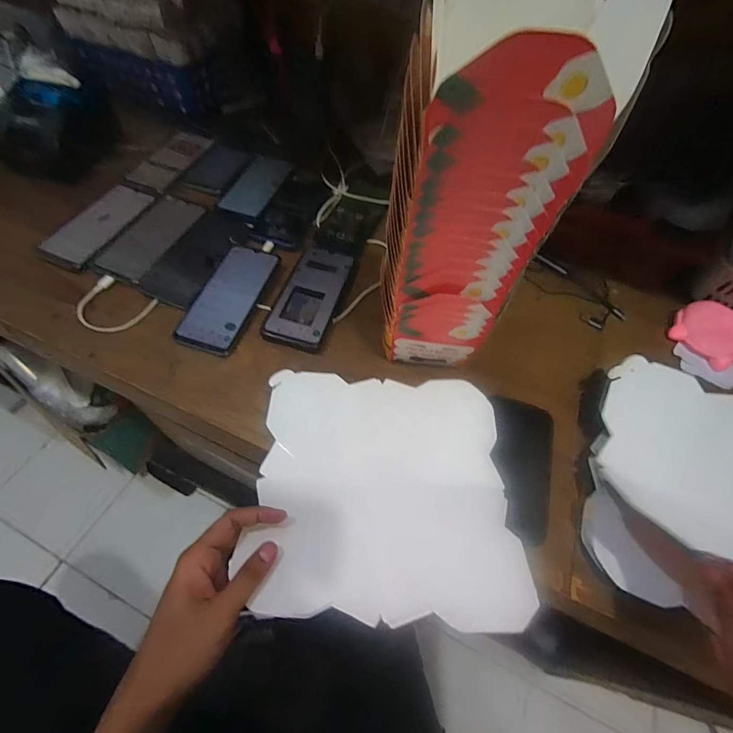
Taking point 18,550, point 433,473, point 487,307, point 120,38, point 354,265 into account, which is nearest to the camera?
point 487,307

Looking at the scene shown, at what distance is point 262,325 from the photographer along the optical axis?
0.476 m

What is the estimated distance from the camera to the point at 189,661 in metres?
0.259

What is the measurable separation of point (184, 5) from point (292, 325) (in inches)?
23.60

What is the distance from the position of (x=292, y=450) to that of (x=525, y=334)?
0.348m

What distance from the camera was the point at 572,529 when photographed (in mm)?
386

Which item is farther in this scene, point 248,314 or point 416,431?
point 248,314

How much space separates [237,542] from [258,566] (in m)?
0.035

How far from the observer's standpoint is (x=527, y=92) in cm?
19.1

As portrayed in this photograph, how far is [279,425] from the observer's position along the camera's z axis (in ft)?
1.373

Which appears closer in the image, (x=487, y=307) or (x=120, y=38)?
(x=487, y=307)

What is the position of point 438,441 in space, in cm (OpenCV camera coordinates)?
(8.0, 8.3, 42.8)

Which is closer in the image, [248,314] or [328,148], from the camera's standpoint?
[248,314]

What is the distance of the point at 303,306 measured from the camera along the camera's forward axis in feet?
1.624

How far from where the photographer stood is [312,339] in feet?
1.554

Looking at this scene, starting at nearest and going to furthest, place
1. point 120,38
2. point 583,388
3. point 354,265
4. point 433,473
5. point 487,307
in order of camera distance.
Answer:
1. point 487,307
2. point 433,473
3. point 583,388
4. point 354,265
5. point 120,38

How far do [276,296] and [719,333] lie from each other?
58.7 centimetres

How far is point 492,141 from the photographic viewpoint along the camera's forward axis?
22.2 centimetres

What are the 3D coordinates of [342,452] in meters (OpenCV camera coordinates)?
(-0.026, 0.095, 0.424)

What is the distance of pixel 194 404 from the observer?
1.405 ft

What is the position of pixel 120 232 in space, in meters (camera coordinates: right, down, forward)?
(-0.357, -0.195, 0.558)

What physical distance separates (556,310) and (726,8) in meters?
0.390

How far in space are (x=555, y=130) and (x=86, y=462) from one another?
1.305 metres
